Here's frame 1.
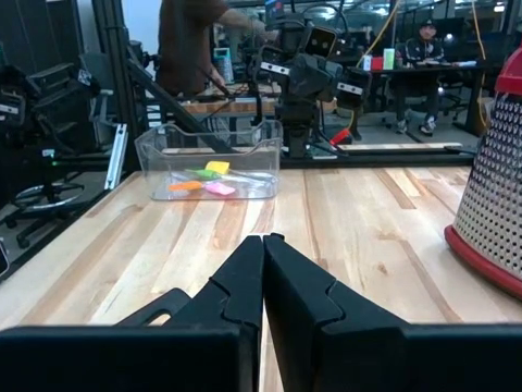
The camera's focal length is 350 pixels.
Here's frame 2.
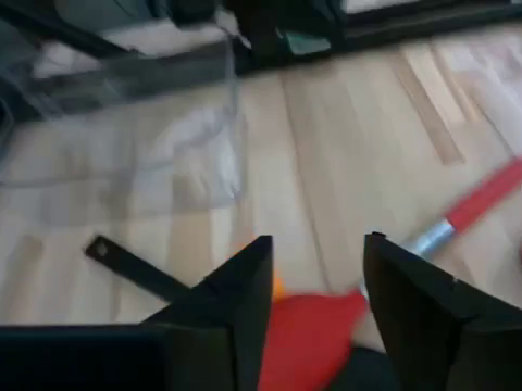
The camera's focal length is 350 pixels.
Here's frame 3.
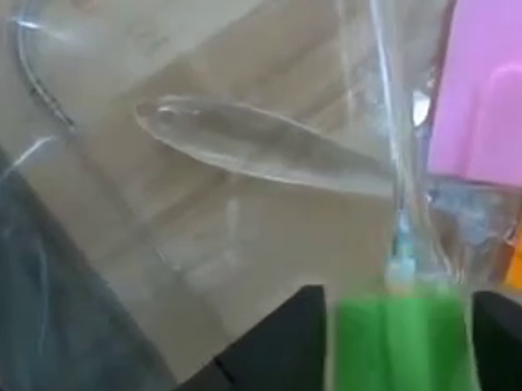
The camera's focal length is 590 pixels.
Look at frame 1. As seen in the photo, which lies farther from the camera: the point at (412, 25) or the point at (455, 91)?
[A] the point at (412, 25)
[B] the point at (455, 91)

B

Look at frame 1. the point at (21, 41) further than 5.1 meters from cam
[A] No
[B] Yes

A

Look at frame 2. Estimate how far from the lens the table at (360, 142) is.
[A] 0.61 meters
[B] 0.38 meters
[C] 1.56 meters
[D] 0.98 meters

B

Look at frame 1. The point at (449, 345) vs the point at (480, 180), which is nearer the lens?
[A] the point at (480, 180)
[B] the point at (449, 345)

B

